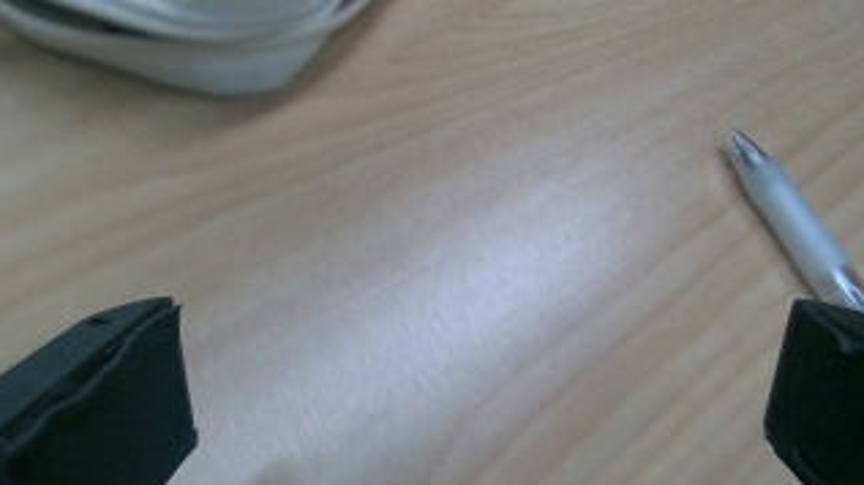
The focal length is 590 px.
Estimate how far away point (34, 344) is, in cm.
13.9
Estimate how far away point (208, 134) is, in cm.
16.9
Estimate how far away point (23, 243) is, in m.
0.15
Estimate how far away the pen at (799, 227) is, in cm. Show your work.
Physical size ≈ 1.2 cm
Opposite edges: (781, 240), (817, 216)
Size in the image = √((817 - 781)² + (240 - 216)²) = 43 px
Distance from the camera = focal length · physical size / size in the image = 590 · 1.2 / 43 = 16.5 cm
